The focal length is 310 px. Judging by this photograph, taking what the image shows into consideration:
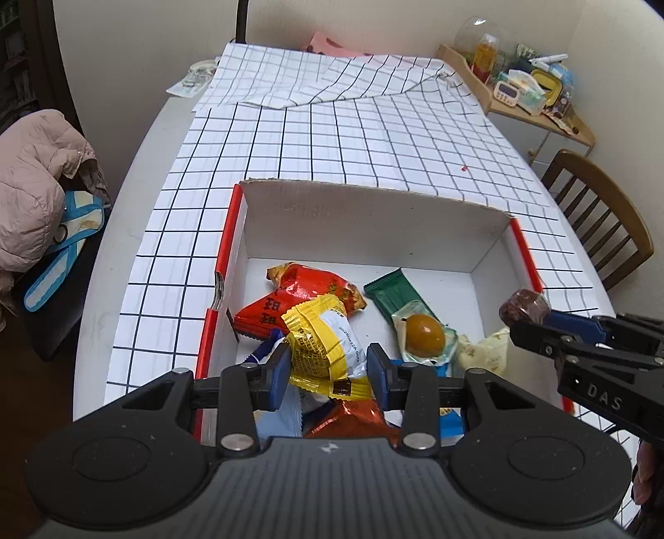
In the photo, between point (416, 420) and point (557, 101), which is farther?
point (557, 101)

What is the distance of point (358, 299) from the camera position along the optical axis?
0.30 meters

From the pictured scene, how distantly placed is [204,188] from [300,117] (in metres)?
0.25

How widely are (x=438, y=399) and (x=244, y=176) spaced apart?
41.1 cm

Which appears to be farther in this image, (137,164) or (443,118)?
(443,118)

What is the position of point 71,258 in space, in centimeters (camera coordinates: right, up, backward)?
(-68.5, 4.8, -61.6)

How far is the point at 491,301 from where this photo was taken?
31.9 centimetres

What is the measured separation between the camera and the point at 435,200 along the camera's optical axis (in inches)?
10.92

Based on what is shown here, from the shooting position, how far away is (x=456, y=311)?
1.111 feet

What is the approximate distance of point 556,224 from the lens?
1.543ft

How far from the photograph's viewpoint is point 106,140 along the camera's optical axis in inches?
33.24

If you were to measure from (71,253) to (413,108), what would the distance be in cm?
94.1

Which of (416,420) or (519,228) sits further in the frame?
(519,228)

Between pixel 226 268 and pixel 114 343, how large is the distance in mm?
176

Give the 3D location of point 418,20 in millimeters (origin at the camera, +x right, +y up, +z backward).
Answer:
(288, 816, -711)

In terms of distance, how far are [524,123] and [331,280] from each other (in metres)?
0.88

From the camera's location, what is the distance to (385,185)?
44.3cm

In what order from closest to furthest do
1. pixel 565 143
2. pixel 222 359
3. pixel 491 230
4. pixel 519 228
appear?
pixel 222 359 < pixel 519 228 < pixel 491 230 < pixel 565 143

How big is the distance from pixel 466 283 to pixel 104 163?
4.144ft

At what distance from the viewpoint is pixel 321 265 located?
34.7cm

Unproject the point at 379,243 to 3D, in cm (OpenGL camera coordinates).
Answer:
(5.4, 3.5, -32.4)

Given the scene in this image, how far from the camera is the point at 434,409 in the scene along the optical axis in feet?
0.23

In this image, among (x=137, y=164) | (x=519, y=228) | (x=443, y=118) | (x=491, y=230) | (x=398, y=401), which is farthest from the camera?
(x=443, y=118)
